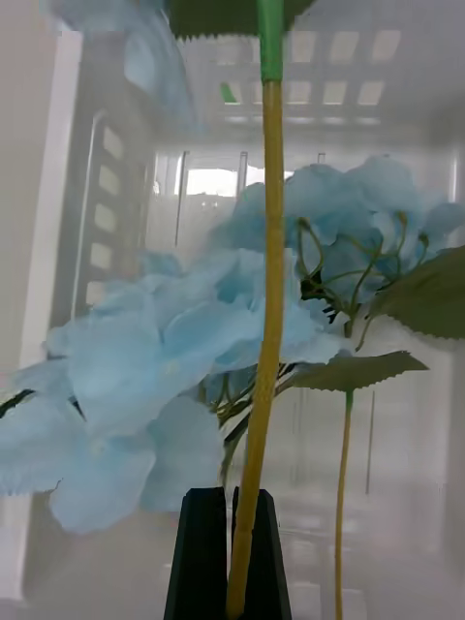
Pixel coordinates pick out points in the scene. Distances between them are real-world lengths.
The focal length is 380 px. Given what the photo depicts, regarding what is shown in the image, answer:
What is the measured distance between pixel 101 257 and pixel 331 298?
155 millimetres

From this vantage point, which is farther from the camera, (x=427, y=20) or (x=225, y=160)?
(x=225, y=160)

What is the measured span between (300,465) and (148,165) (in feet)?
0.871

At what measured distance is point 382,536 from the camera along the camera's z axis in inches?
10.58

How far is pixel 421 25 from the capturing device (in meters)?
0.215

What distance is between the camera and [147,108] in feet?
0.959

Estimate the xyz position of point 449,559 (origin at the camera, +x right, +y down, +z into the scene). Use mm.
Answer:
(151, 171, 258)

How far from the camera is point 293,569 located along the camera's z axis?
23.4 cm

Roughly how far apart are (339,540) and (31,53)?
18.70 inches

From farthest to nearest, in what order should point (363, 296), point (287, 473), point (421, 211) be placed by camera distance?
point (287, 473), point (363, 296), point (421, 211)

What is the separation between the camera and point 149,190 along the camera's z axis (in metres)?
0.313

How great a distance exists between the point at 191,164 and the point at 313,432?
233mm

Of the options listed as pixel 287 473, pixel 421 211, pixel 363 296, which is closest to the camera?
pixel 421 211

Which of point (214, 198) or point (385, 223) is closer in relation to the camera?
point (385, 223)

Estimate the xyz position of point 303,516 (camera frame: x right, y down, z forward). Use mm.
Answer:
(53, 151, 275)

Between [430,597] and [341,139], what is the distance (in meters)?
0.314

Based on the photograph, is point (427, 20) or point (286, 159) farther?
point (286, 159)

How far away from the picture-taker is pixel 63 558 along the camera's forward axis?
221mm

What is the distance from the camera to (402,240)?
0.216 metres

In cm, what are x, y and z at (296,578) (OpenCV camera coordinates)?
(4.0, 16.2, 22.6)

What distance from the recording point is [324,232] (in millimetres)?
220

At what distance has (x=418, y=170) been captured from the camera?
287mm

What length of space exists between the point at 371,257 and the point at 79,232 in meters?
0.175
